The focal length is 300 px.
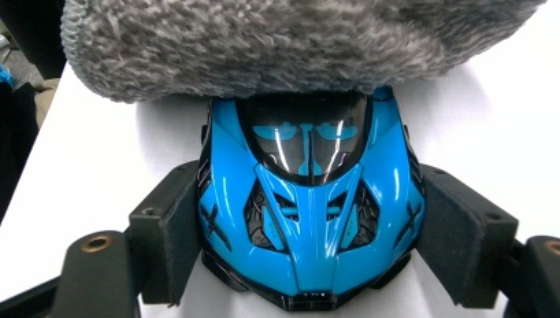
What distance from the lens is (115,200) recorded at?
107 millimetres

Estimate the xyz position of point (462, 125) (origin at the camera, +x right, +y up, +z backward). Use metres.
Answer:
(0.076, 0.014, -0.125)

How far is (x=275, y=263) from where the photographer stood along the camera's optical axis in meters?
0.07

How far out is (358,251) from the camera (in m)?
0.07

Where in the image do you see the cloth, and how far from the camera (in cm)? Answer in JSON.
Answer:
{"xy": [274, 40], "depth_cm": 7.2}

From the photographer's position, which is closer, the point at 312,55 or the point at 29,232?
the point at 312,55

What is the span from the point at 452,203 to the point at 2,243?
0.14 meters

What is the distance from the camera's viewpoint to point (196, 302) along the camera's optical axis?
0.09 m

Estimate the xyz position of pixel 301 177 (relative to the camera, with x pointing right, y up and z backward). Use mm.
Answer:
(5, -5, -75)

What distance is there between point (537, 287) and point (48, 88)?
0.33 m

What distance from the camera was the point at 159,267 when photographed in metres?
0.06

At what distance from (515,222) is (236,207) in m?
0.06

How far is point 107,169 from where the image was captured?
113 mm

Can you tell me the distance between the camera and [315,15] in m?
0.07

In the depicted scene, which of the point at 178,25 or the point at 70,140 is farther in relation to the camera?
the point at 70,140

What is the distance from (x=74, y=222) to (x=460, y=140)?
150 millimetres

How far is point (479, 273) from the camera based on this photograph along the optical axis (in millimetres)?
64

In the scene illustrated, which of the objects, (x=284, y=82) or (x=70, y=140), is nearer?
(x=284, y=82)

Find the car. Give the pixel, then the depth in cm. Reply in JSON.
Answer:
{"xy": [308, 225], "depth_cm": 7.2}
